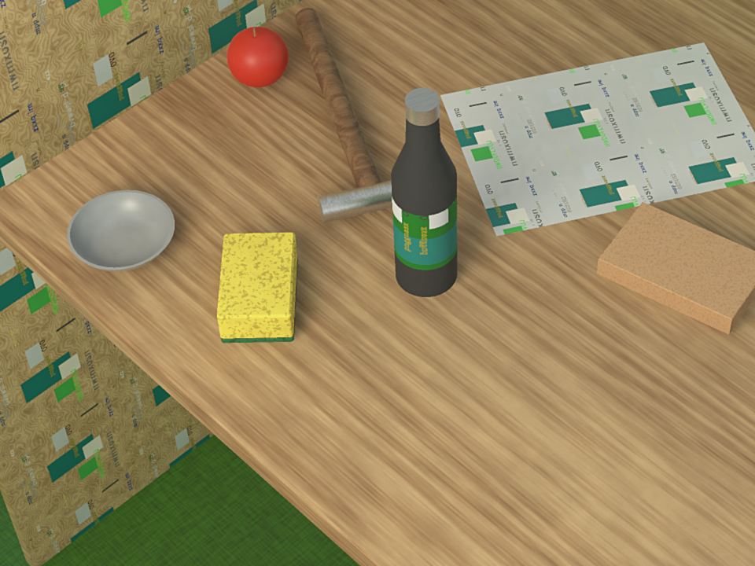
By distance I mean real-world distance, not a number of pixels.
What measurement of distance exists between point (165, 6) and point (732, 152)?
70.9cm

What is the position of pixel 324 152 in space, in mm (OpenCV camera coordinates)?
(-55, -136, 1775)

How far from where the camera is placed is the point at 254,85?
182.0 cm

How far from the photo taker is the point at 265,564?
2.504 m

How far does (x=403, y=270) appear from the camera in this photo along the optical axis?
5.339 ft

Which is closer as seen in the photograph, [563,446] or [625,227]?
[563,446]

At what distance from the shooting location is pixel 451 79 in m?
1.839

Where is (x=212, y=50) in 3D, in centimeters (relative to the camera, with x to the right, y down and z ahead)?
(-20.7, -29.2, 215.1)

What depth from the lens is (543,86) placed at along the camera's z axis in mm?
1827

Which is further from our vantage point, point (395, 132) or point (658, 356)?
point (395, 132)

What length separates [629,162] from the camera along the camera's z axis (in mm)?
1749

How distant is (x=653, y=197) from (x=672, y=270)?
11.8cm

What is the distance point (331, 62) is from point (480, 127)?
0.583 ft

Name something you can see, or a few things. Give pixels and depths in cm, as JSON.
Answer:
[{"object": "hammer", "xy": [346, 130], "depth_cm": 176.0}, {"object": "bowl", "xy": [120, 230], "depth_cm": 170.9}]

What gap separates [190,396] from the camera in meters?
1.577

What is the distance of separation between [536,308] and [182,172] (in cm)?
40.2

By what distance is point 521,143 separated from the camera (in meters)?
1.772

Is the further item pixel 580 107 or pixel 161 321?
pixel 580 107
